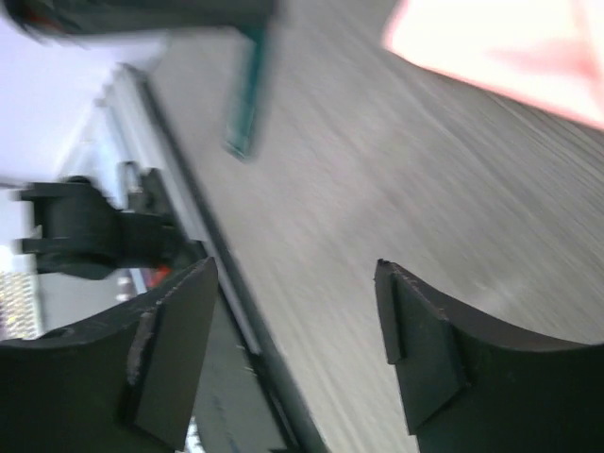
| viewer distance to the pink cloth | 21.7 centimetres |
